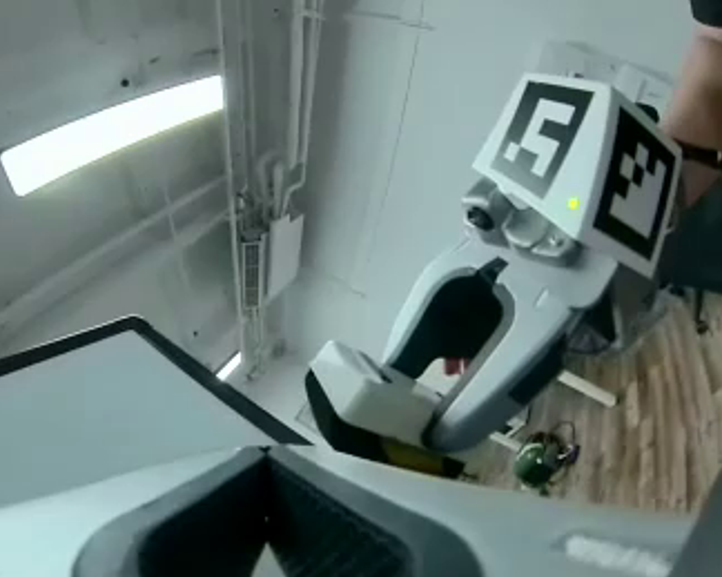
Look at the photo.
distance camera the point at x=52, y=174 Approx. 869 mm
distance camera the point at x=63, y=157 Approx. 883 mm
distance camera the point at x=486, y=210 Approx. 197 mm
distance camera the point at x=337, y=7 Approx. 2079 mm
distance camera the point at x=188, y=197 Approx. 2280 mm
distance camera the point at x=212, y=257 Approx. 3048 mm
